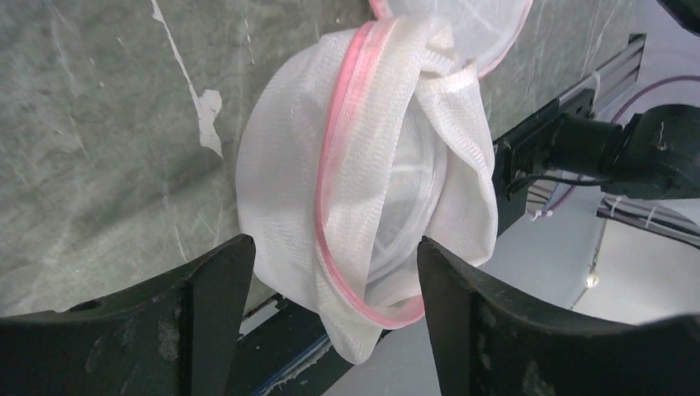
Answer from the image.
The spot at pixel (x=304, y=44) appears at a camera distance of 196 mm.
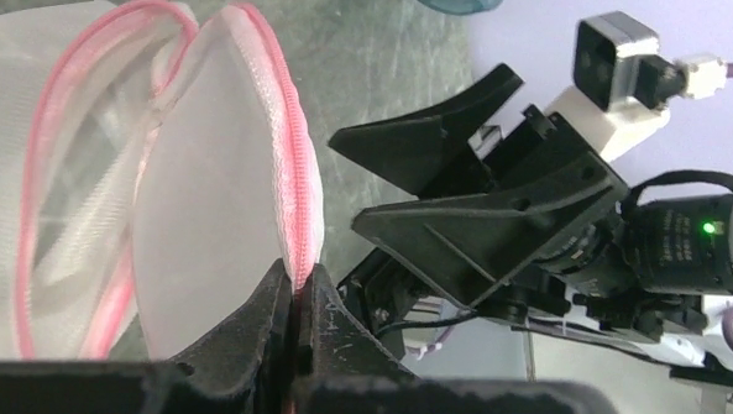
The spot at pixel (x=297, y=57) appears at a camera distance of 404 mm.
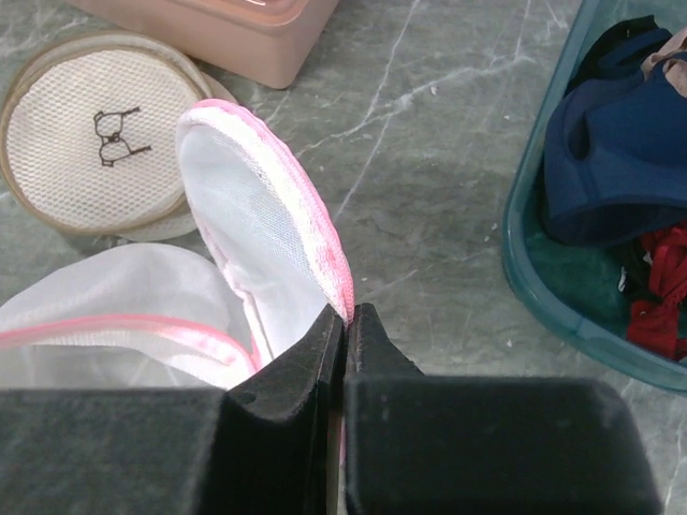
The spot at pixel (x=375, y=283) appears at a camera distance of 395 mm.
